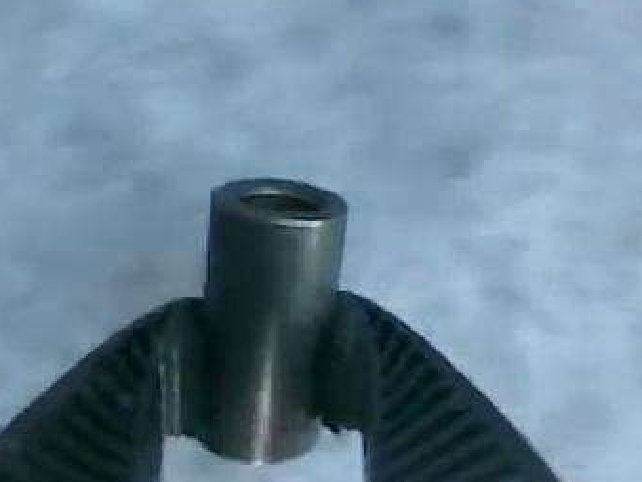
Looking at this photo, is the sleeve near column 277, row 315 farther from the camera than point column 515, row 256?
no
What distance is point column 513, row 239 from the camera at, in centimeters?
13.9 centimeters
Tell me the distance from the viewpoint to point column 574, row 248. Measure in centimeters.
14.0 centimeters
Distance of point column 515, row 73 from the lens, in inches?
5.2 inches
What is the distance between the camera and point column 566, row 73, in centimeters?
13.2 centimeters
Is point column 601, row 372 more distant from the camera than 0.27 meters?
no
